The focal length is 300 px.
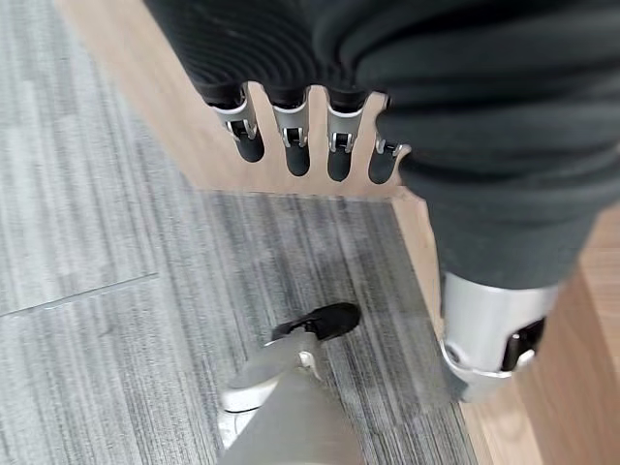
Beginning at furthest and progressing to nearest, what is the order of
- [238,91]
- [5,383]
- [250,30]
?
[5,383], [238,91], [250,30]

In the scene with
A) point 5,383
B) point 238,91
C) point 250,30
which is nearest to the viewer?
point 250,30

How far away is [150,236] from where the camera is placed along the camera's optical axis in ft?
1.97

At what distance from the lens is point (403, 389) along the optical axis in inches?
25.17

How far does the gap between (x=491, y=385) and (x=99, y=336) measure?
0.67 m

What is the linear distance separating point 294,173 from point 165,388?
55.8 centimetres

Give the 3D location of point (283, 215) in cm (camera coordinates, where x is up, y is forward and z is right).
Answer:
(7.3, 64.6, -7.3)

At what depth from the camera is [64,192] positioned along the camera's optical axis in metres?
0.59

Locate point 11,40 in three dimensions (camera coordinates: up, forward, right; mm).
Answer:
(434, 612, -634)

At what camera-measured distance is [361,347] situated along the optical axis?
63.7 cm

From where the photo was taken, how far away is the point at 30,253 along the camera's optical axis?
22.33 inches

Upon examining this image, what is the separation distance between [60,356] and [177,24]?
69.6 cm

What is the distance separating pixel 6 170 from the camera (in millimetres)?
580

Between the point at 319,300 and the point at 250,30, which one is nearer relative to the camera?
the point at 250,30

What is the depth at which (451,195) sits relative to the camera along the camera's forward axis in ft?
0.19

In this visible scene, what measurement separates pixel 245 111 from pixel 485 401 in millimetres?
693

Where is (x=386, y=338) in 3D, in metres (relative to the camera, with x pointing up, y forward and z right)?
(-0.189, 0.648, 0.146)

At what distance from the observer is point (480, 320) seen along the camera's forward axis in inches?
2.86

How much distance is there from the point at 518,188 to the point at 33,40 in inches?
37.14

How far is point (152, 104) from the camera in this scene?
0.32 metres

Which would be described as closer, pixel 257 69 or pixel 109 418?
pixel 257 69

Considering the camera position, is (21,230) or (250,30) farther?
(21,230)

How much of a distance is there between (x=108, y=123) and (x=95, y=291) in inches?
13.27
